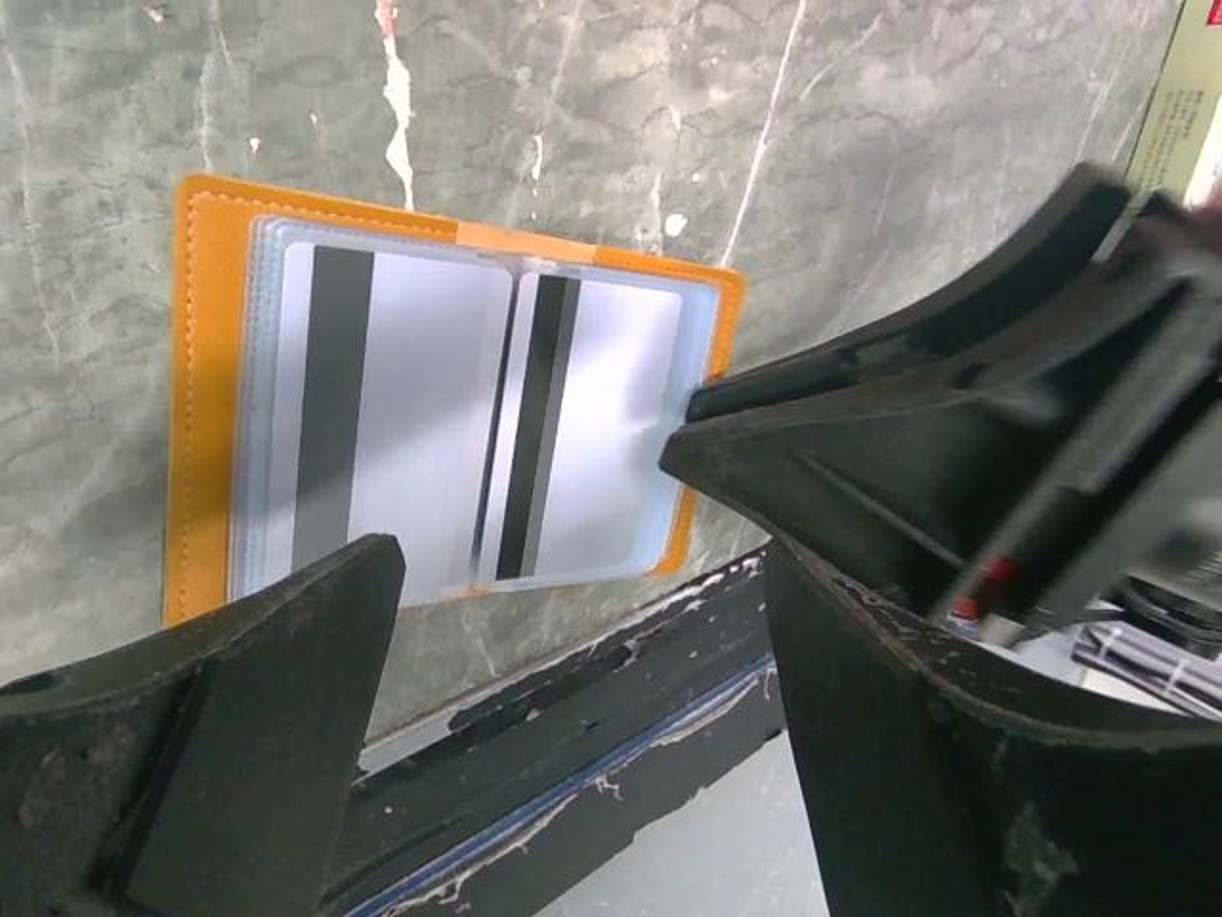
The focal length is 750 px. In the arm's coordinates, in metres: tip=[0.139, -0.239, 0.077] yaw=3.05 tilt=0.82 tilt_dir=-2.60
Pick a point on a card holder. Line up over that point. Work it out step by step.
Card holder: pixel (468, 390)
Spot straight below the gripper: (441, 451)
Error right in the picture ≈ 0.009 m
Error up in the picture ≈ 0.015 m
Picture right, in the arm's axes = (cos(yaw), sin(yaw)) = (cos(3.05), sin(3.05)) = (-0.996, 0.091)
Picture up, in the arm's axes = (-sin(yaw), cos(yaw)) = (-0.091, -0.996)
Move = error right × picture right + error up × picture up = 0.009 × (-0.996, 0.091) + 0.015 × (-0.091, -0.996) = (-0.010, -0.014) m
Goal = tip + move = (0.139, -0.239) + (-0.010, -0.014) = (0.129, -0.253) m
Length of the move = √((-0.010)² + (-0.014)²) = 0.017 m
Lined up already (within 0.02 m)? 0.017 < 0.02, so yes
